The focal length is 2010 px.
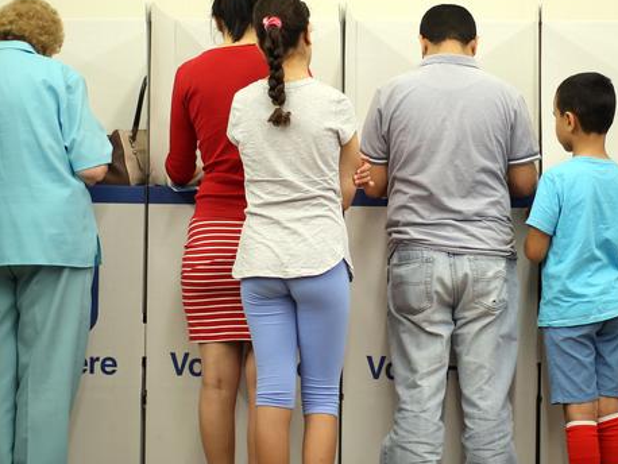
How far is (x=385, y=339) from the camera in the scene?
5.75 meters

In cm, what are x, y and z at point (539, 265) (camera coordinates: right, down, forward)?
(65, 9, 574)

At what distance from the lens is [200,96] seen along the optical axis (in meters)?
5.26

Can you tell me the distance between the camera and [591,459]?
17.6 ft

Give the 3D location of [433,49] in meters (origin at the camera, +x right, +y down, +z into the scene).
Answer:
(0.34, -0.50, 5.50)

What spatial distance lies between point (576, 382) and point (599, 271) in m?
0.30

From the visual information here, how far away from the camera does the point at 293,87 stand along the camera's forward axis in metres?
4.69

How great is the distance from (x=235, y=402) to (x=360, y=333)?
462mm

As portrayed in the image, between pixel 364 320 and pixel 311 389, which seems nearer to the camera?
pixel 311 389

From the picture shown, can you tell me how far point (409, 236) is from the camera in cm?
530

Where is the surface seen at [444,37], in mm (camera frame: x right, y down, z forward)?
(368, -529, 5458)

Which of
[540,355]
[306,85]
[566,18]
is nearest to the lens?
[306,85]

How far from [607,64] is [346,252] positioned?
182 centimetres

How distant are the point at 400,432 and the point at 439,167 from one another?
72cm

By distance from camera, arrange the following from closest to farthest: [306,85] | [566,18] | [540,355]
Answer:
[306,85], [540,355], [566,18]

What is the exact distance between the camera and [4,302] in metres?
5.38

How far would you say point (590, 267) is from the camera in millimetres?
5320

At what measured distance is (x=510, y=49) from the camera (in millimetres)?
6288

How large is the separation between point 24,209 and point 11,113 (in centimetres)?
27

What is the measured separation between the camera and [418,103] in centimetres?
533

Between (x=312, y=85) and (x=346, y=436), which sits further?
(x=346, y=436)

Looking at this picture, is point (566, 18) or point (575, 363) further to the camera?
point (566, 18)

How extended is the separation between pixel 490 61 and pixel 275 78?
73.4 inches
